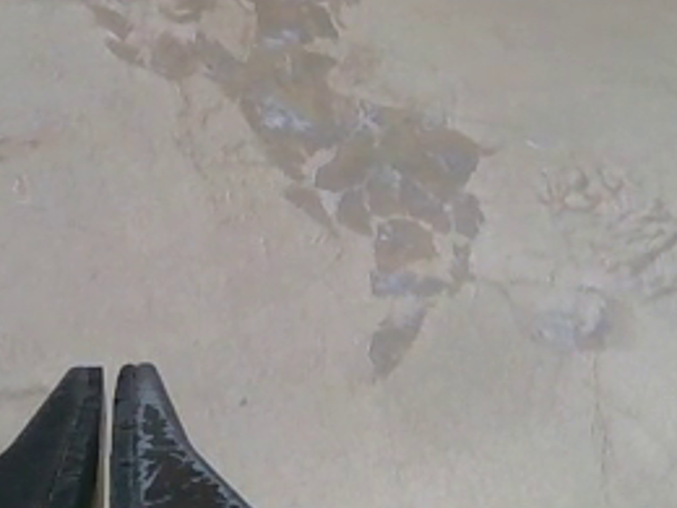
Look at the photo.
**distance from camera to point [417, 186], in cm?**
Its depth is about 39 cm.

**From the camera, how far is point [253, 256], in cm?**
Maybe 34 cm.

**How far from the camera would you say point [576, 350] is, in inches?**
Point [576, 350] sits about 16 in away.

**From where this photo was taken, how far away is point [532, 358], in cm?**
39 cm, roughly.

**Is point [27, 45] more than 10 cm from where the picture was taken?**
Yes

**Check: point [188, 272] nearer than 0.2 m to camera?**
No

